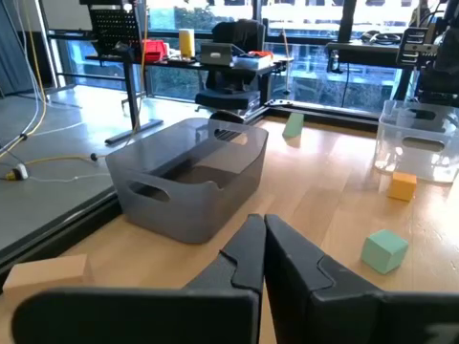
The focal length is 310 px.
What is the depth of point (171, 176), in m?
0.47
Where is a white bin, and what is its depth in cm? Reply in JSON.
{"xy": [425, 147], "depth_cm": 48.4}
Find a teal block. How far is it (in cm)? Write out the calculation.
Position in the image: (386, 247)
Endpoints: (365, 240), (400, 261)
Apparent size = sqrt((400 - 365)^2 + (261 - 240)^2) = 41 px
Actual size: about 4.0 cm
Depth = focal length * actual size / apparent size = 310 * 4.0 / 41 = 30.2 cm
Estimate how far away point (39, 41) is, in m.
3.72
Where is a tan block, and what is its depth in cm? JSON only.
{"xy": [63, 271], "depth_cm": 26.9}
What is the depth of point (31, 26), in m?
3.65
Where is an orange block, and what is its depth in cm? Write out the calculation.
Position in the image: (403, 184)
Endpoints: (399, 199), (406, 174)
Apparent size = sqrt((406 - 399)^2 + (199 - 174)^2) = 26 px
Actual size: about 3.7 cm
Depth = focal length * actual size / apparent size = 310 * 3.7 / 26 = 44.1 cm
